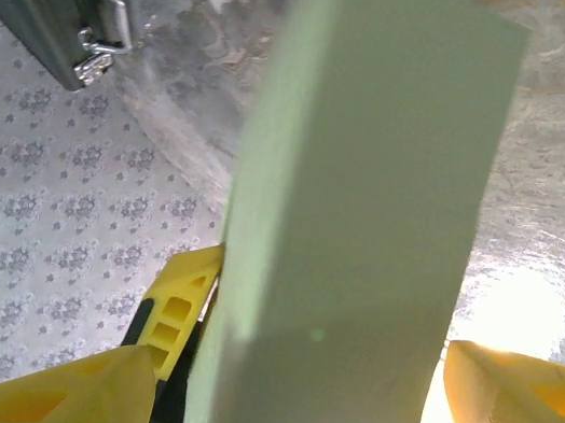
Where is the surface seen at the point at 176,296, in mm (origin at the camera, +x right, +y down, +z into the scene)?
(-47, 38, 188)

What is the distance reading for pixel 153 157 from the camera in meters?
0.752

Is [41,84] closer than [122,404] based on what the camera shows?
No

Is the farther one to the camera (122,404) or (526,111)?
(526,111)

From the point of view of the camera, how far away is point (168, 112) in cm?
48.7

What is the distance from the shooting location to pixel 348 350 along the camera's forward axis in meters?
0.084

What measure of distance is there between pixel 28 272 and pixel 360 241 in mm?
753

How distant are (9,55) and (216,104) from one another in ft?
1.716

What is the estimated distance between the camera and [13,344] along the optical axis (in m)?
0.690

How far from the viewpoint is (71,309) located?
0.719 m

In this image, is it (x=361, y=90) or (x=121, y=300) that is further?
(x=121, y=300)

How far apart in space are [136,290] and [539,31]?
747 millimetres

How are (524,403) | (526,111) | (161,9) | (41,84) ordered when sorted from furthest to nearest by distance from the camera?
(41,84)
(161,9)
(526,111)
(524,403)

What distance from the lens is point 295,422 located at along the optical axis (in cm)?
8.6

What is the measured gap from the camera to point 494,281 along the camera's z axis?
21.6 cm

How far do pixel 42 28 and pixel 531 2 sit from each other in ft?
1.191

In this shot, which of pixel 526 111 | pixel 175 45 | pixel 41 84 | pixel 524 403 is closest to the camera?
pixel 524 403

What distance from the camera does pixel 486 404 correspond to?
2.91 inches

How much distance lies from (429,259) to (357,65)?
40 millimetres

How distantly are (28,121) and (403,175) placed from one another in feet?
2.479

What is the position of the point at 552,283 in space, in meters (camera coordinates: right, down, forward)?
(0.119, 0.032, 0.180)

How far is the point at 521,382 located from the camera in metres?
0.070

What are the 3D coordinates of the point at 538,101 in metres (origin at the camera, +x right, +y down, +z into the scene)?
(0.078, -0.033, 0.124)
